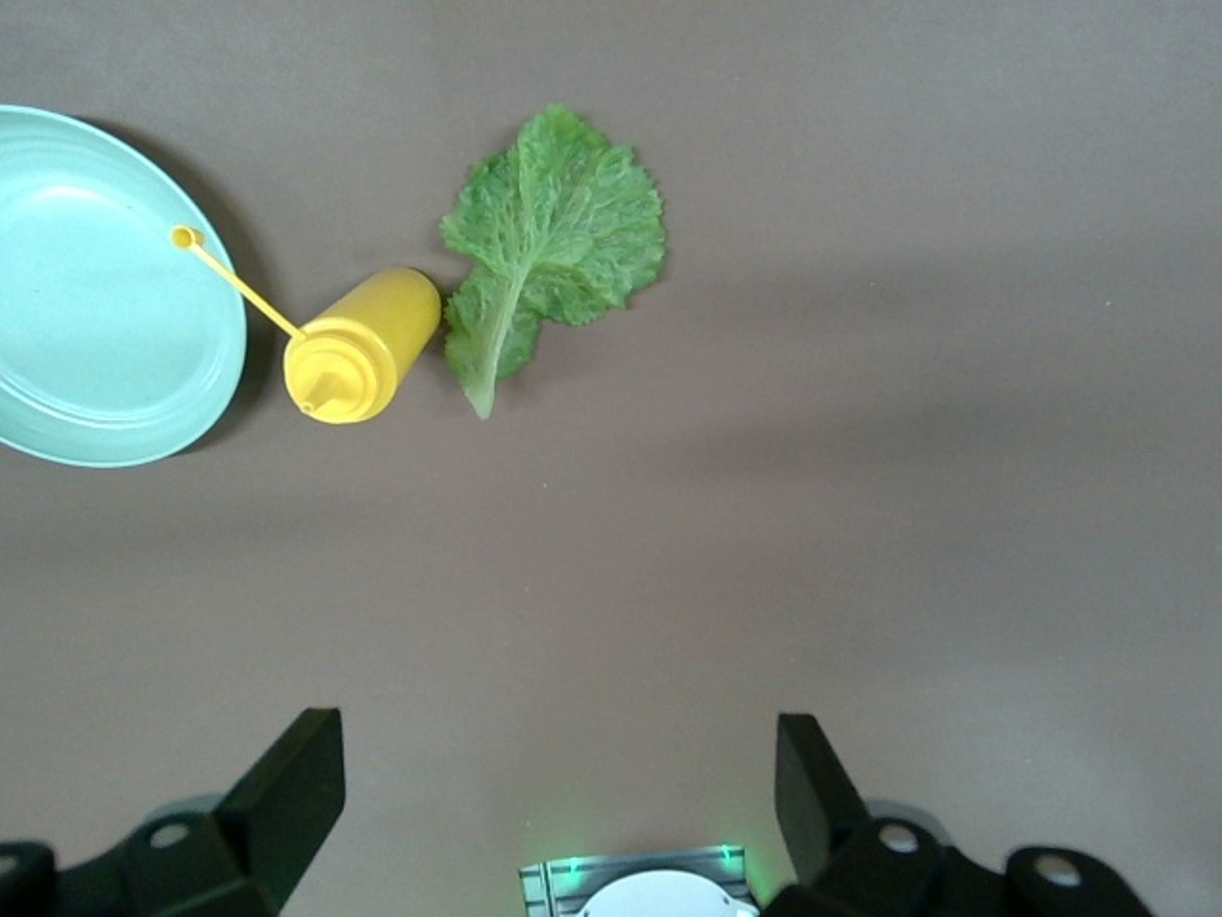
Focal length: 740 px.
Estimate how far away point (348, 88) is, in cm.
39.6
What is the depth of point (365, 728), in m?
0.571
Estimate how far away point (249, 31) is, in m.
0.382
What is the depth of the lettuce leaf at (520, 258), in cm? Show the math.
Real span ≈ 13.8 cm
Edges: (447, 317), (637, 166)
Span in pixels = √((637 - 447)² + (317 - 166)²) = 243 px
Distance = focal length · real span / span in pixels = 740 · 13.8 / 243 = 42.0 cm
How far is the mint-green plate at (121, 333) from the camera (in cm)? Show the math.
Real span ≈ 18.5 cm
Edges: (123, 144), (123, 465)
Span in pixels = 465 - 144 = 321 px
Distance = focal length · real span / span in pixels = 740 · 18.5 / 321 = 42.6 cm
